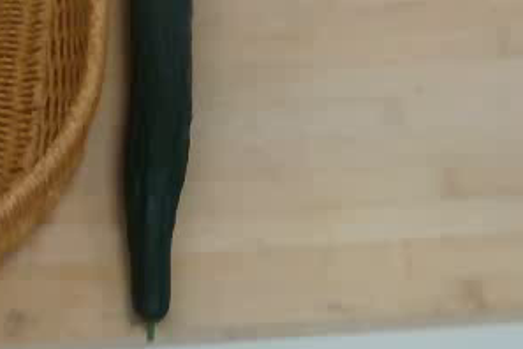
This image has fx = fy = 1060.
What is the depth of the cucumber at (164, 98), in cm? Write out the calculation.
Real span ~ 3.3 cm
Edge pixels: (131, 98), (191, 98)
Span in the image = 191 - 131 = 60 px
Depth = focal length * real span / span in the image = 1060 * 3.3 / 60 = 58.3 cm
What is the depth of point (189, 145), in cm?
60.7
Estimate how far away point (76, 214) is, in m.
0.58
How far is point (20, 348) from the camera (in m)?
0.55
